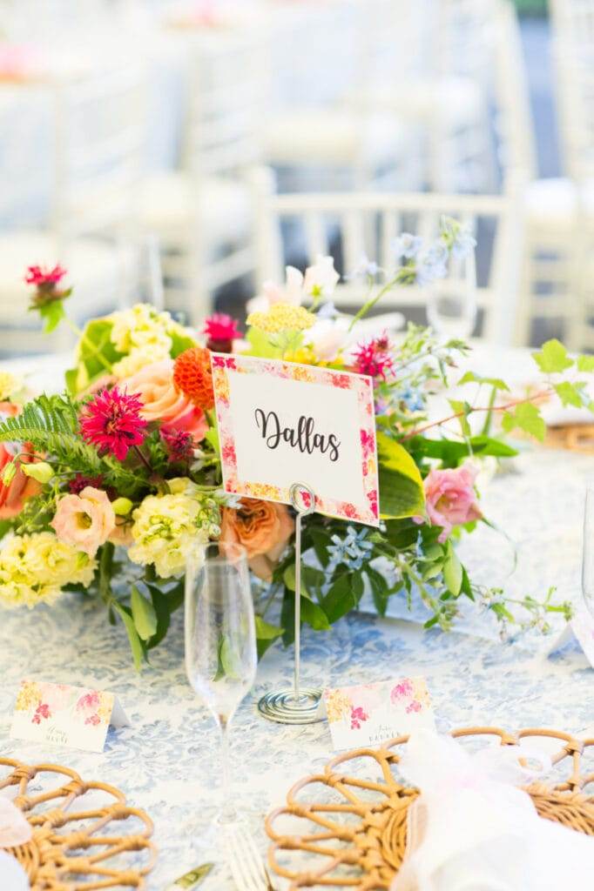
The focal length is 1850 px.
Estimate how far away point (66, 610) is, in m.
1.873
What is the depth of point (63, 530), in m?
1.679
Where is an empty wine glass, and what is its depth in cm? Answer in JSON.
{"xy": [220, 643], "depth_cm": 143.5}
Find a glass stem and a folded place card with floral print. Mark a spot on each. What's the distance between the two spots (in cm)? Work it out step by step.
Glass stem: at (226, 773), depth ≈ 149.9 cm
Folded place card with floral print: at (65, 714), depth ≈ 162.6 cm
Difference across the image ≈ 14.9 cm
Depth difference = 162.6 - 149.9 = 12.7 cm
Total distance = √(difference across the image² + depth difference²) = √(14.9² + 12.7²) = 19.6 cm
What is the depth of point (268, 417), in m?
1.622
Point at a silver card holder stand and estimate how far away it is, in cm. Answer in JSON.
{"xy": [299, 695], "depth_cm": 167.4}
